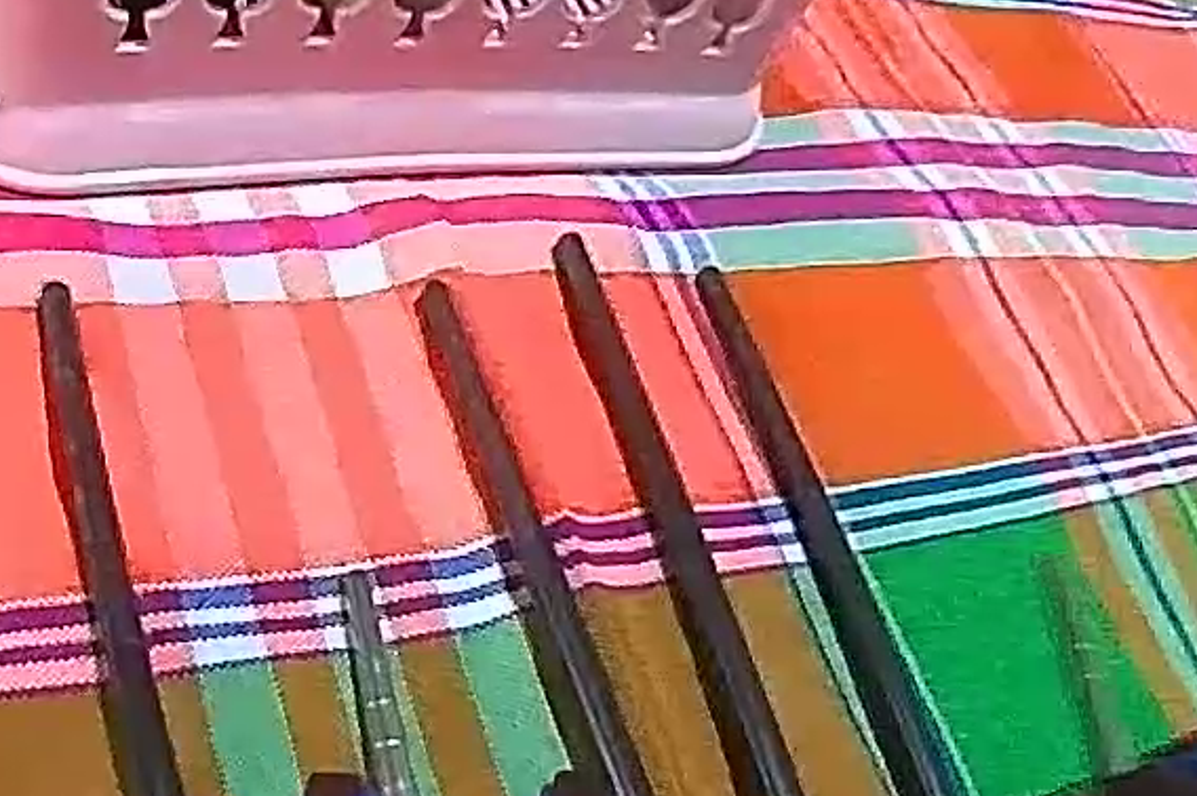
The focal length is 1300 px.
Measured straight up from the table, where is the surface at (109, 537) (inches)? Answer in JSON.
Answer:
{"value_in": 0.0}
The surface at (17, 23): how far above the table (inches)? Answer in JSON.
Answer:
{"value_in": 0.8}
